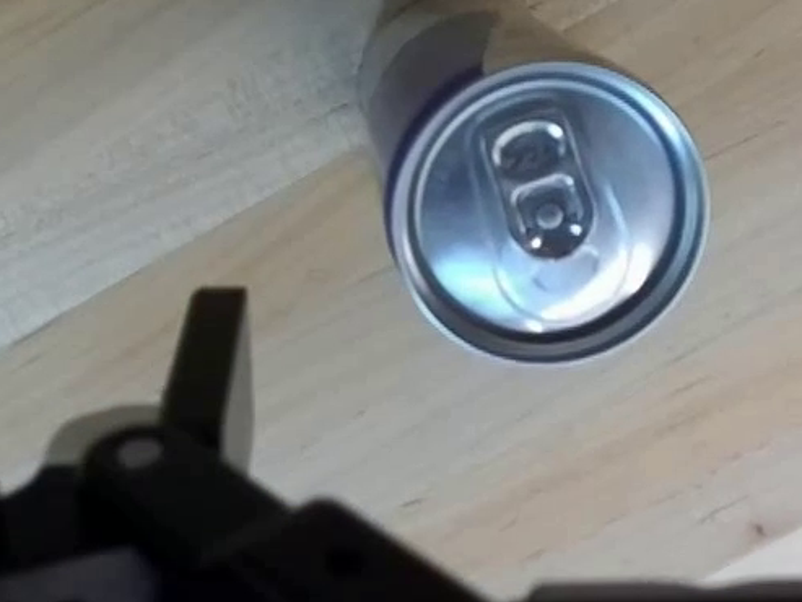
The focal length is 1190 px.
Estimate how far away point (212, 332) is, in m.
0.144
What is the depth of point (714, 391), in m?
0.338
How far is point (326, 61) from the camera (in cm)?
30.9
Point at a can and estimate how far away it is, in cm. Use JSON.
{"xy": [539, 165], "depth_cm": 18.9}
